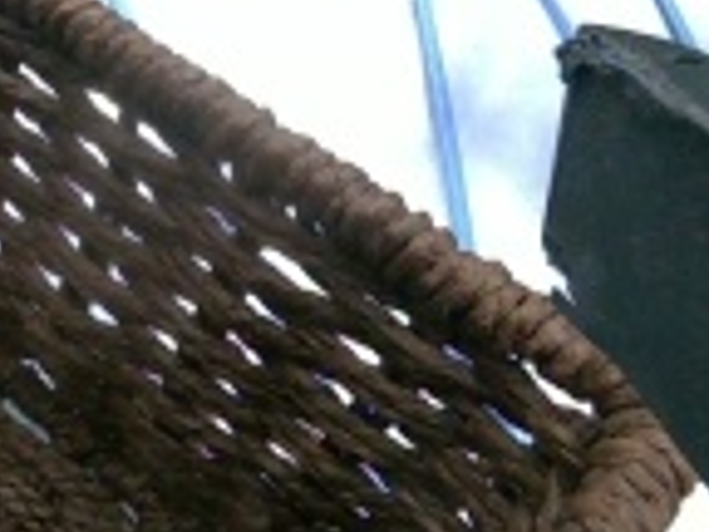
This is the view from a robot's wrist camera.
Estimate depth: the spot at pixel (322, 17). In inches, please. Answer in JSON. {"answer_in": 13.5}
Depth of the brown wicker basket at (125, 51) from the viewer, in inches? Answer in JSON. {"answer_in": 6.1}
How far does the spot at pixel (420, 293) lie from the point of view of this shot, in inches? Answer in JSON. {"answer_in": 5.6}
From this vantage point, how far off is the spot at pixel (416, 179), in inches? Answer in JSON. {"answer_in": 12.2}
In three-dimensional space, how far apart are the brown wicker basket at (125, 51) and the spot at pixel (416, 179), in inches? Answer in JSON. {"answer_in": 6.4}
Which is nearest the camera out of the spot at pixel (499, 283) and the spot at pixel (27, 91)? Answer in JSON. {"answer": "spot at pixel (499, 283)"}
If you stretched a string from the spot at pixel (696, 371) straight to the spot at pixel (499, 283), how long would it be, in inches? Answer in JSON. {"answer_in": 1.7}
